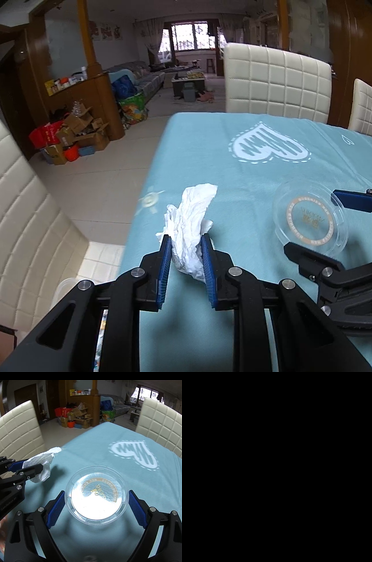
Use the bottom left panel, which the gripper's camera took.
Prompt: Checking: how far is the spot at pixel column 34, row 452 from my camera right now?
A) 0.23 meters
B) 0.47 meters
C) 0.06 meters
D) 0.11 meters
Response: B) 0.47 meters

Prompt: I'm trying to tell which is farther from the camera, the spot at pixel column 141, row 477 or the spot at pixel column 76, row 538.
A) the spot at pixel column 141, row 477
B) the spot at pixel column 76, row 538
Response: A) the spot at pixel column 141, row 477

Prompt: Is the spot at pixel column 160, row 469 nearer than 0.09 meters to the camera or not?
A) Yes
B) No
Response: B) No

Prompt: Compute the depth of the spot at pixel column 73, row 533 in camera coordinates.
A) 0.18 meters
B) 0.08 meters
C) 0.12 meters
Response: C) 0.12 meters

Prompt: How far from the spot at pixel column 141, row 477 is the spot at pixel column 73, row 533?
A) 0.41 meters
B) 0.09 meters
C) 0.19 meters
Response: C) 0.19 meters

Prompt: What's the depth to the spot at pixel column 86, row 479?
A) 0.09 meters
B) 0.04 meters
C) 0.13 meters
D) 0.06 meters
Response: C) 0.13 meters

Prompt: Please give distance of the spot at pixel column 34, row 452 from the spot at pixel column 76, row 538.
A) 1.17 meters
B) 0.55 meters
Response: B) 0.55 meters

